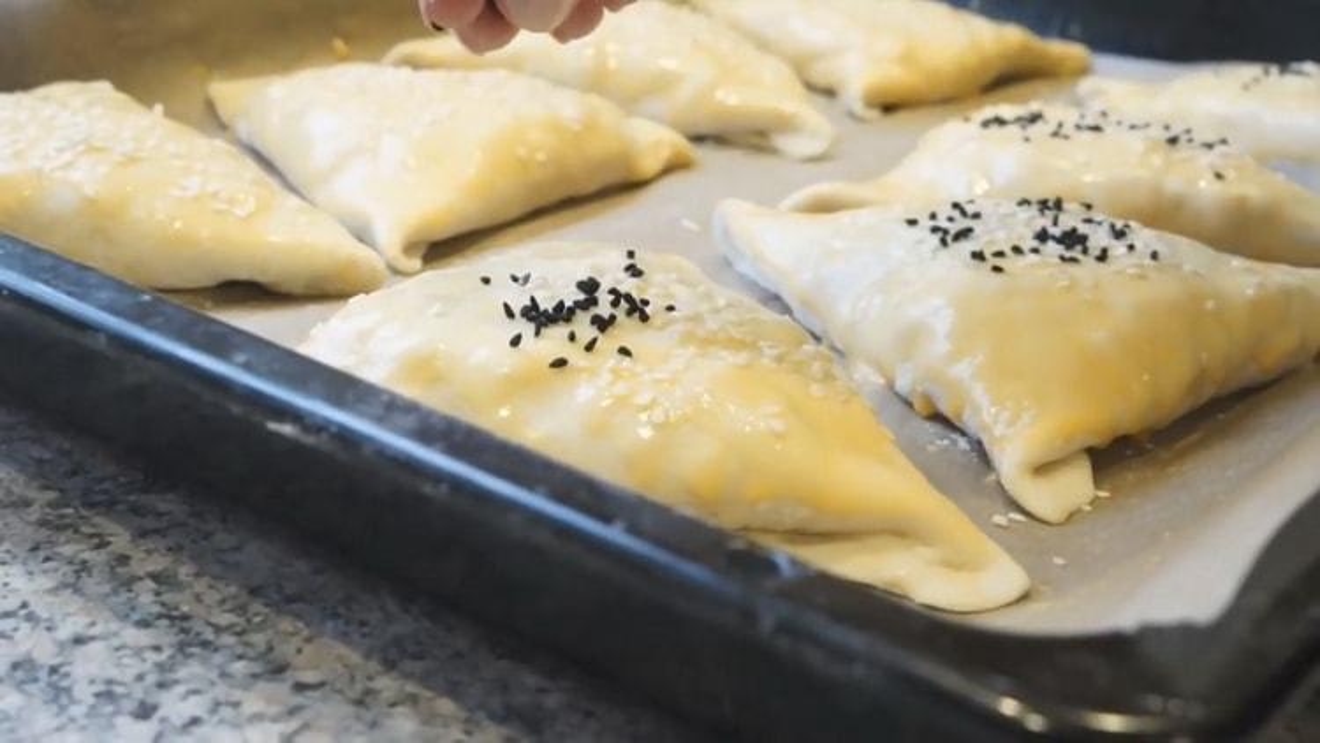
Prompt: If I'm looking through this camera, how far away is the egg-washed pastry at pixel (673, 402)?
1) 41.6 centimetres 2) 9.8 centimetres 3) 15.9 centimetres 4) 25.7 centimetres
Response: 1

